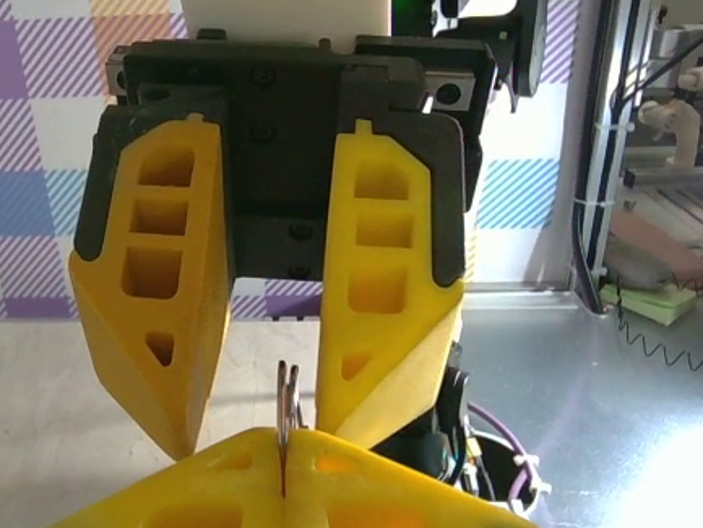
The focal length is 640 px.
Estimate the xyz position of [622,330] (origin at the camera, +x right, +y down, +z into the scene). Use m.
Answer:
(0.294, 0.072, 0.739)

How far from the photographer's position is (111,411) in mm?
595

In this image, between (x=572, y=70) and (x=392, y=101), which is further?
(x=572, y=70)

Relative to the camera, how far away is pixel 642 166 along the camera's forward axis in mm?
1169

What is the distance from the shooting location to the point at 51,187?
0.742 metres

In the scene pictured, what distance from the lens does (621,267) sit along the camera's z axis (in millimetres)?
790

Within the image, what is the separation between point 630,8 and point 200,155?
65.4 centimetres

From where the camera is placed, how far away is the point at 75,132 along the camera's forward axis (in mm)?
713

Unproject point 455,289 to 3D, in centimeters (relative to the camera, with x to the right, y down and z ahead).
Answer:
(1.9, 0.5, 11.9)

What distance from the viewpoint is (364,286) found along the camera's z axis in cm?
12.1

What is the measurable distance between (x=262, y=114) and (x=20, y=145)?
0.688m

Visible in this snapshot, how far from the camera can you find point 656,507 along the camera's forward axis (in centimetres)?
52.5

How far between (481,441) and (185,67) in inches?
19.81

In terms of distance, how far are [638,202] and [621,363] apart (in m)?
0.486

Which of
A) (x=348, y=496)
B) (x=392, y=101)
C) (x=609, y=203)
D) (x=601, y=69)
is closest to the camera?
(x=348, y=496)

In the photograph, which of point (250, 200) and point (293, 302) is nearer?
point (250, 200)

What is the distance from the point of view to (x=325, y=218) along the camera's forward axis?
0.544ft
